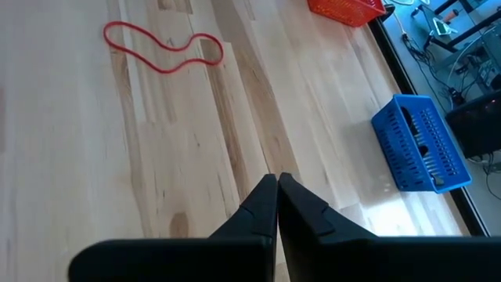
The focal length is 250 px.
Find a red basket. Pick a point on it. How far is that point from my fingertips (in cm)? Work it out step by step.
Where the fingertips would meet: at (280, 184), depth ≈ 10.9 cm
Red basket: at (354, 12), depth ≈ 47.6 cm
Ahead = object depth - fingertip depth = 47.6 - 10.9 = 36.7 cm
Right of the fingertips ≈ 17.6 cm
Down from the fingertips ≈ -26.2 cm
Distance = √(ahead² + right² + down²) = √(36.7² + 17.6² + (-26.2)²) = 48.4 cm
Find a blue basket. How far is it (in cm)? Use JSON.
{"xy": [437, 168], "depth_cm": 42.1}
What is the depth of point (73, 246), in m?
0.19
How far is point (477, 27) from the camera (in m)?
2.73
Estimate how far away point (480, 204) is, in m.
2.20
